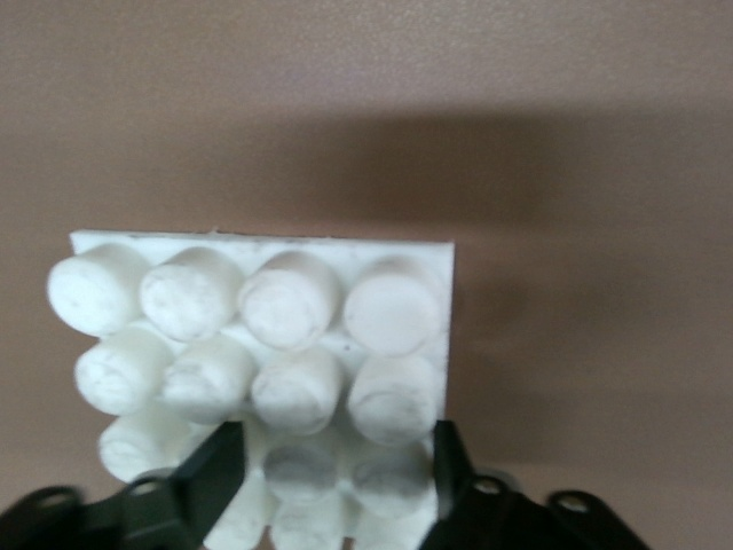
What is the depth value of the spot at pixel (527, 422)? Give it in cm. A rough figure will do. About 15 centimetres.
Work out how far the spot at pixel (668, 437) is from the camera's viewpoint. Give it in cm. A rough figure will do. About 15 centimetres.
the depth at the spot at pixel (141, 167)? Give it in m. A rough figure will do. About 0.14 metres.
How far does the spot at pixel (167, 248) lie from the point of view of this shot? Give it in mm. About 140 millimetres.
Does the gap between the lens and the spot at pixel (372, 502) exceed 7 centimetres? Yes.
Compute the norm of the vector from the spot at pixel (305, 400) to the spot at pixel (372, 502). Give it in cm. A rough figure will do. About 4 centimetres.
